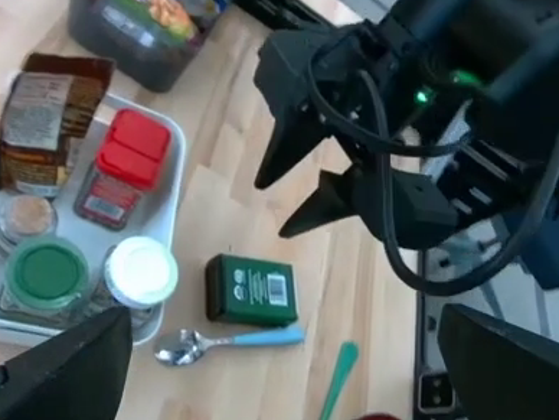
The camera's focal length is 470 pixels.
If fog creeps into the image from the top edge, which of the brown packet seen at column 59, row 87 or the red-lidded jar is swallowed first?
Answer: The brown packet.
Suppose the gripper picks items starting from the bottom of the frame and working up. Which of the red-lidded jar or the brown packet seen at column 59, row 87 does it pick second?
Answer: The brown packet.
